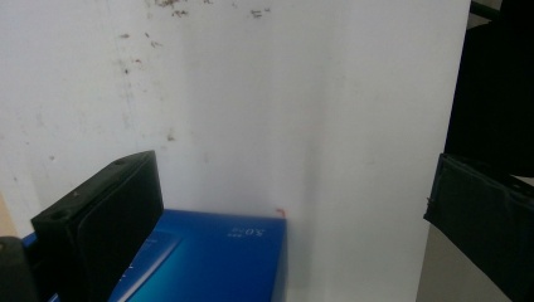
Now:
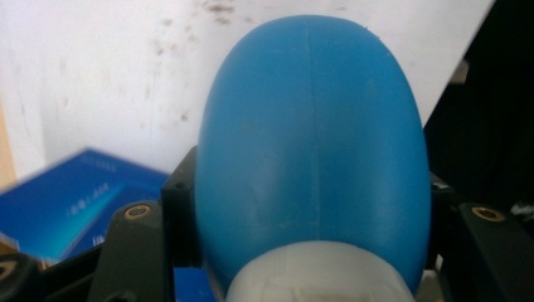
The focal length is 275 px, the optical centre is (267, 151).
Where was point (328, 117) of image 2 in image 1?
out of view
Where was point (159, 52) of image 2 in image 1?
[125, 71]
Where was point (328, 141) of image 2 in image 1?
out of view
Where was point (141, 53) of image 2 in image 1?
[108, 79]
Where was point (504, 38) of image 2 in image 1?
out of view
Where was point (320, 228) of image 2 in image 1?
out of view
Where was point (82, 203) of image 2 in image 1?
hidden
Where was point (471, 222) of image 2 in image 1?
on the gripper
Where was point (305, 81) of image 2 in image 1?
out of view
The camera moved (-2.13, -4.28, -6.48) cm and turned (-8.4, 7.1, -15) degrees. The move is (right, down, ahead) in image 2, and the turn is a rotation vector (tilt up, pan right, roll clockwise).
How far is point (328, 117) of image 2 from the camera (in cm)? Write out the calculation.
Same point in image 1: out of view, so can't triangulate
Estimated depth ≈ 6.8 cm
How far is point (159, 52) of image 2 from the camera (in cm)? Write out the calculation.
Same point in image 1: (125, 71)
Lens distortion: small
With the camera's turn undone = (125, 71) rotated by (8.4, -7.1, 15) degrees = (103, -28)
Disparity in y = -28 - 52 = -80 px
Pixels from centre = -28 - 151 = -179 px
Depth = (focal length · move down - pixels from centre · move ahead) / disparity = (275 · (-4.28) - (-179) · (-6.48)) / (-80) = (-1177 - 1159.92) / (-80) = -2336.92 / (-80) = 29.2 cm
